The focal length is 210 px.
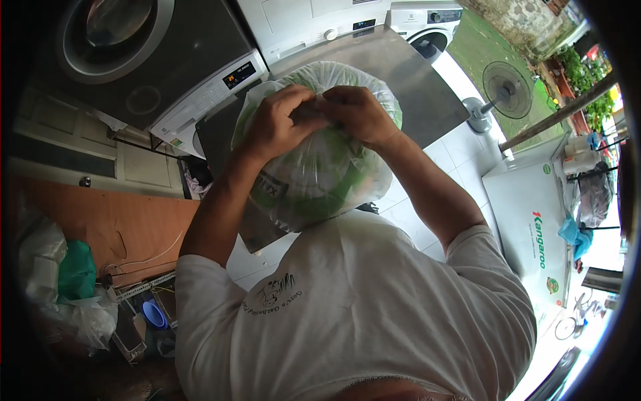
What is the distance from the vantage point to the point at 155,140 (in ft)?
3.29

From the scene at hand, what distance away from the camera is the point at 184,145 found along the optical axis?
2.749ft

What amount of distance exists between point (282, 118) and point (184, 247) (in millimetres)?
270

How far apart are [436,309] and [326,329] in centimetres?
11.0

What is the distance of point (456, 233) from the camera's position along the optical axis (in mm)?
287

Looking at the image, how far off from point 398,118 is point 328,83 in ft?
0.51

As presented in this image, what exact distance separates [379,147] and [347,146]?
5.9 centimetres

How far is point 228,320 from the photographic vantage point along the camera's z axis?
19.8 cm

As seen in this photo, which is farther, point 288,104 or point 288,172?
point 288,172

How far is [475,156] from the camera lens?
137.0 centimetres

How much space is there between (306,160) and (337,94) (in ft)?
0.38

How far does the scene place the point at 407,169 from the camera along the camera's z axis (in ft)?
0.93

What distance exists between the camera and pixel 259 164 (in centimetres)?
30.8

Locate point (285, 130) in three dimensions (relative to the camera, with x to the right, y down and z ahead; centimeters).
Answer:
(-5.2, -8.6, 28.2)

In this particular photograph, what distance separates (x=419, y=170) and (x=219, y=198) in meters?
0.31

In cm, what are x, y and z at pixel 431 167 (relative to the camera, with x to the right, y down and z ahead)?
(16.5, -3.5, 27.9)

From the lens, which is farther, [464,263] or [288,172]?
[288,172]

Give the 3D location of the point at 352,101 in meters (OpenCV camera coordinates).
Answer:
(0.044, -0.129, 0.274)

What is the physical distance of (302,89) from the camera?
286 millimetres

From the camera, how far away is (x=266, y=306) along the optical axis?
0.20m
